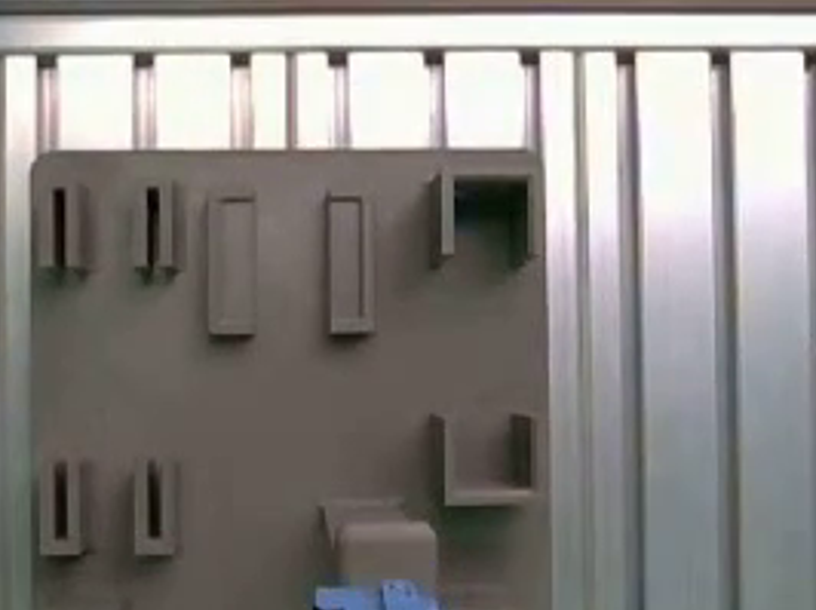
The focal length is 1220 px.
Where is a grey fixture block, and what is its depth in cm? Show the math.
Location: (292, 372)
Endpoints: (36, 425), (548, 413)
Apparent size = √((548 - 36)² + (425 - 413)²) = 512 px
Real size ≈ 20.4 cm
Depth = focal length × real size / apparent size = 1220 × 20.4 / 512 = 48.6 cm
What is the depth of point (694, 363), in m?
0.502
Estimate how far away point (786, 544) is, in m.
0.503
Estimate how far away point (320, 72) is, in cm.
49.7
